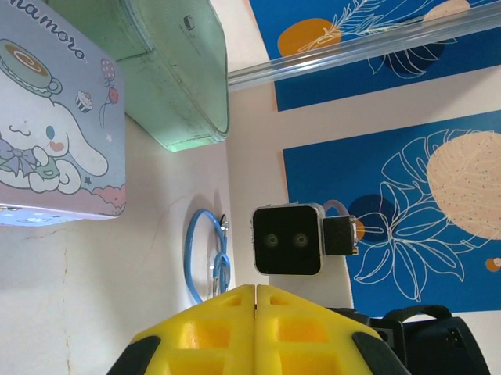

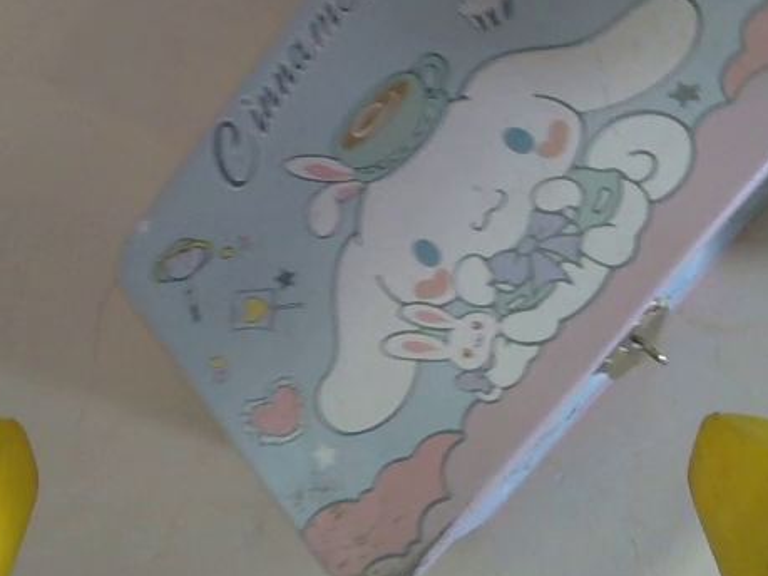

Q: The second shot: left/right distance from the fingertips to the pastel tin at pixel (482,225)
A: Right 3.0 centimetres.
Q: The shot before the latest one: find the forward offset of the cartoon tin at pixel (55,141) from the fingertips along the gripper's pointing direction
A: Around 10.4 centimetres.
